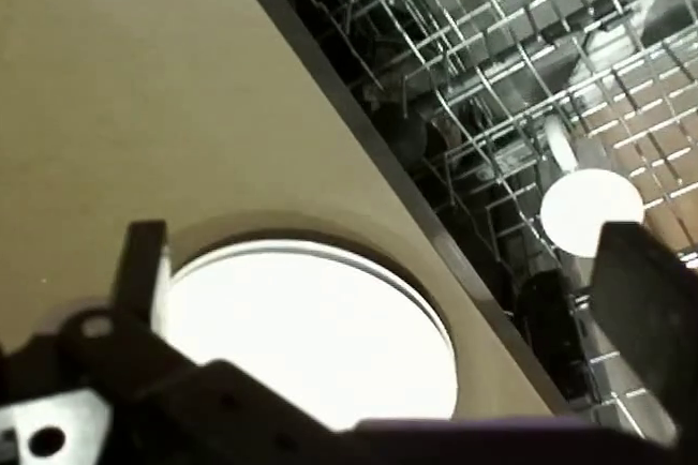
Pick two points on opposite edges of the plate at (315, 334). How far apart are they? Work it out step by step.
Physical size ~ 18.2 cm
Opposite edges: (189, 260), (457, 390)
Size in pixels = sqrt((457 - 189)**2 + (390 - 260)**2) = 298 px
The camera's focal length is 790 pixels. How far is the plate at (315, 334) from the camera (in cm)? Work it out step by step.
Depth = focal length * physical size / size in pixels = 790 * 18.2 / 298 = 48.2 cm
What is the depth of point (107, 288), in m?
0.530
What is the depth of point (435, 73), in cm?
74.0
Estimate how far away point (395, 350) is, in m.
0.478
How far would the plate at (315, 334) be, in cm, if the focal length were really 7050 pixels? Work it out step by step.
Depth = focal length * physical size / size in pixels = 7050 * 18.2 / 298 = 430.6 cm
